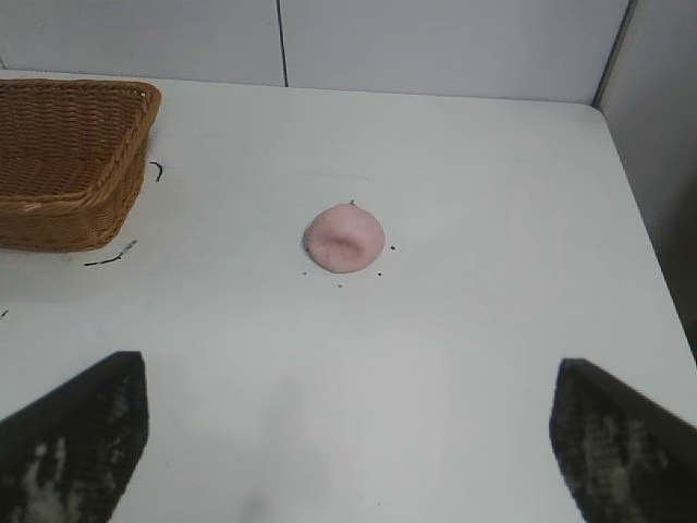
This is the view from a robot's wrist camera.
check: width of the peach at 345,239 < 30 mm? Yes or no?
No.
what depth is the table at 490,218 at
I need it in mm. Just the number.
534
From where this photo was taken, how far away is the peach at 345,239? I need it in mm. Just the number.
465
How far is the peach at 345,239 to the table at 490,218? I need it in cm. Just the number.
15.6
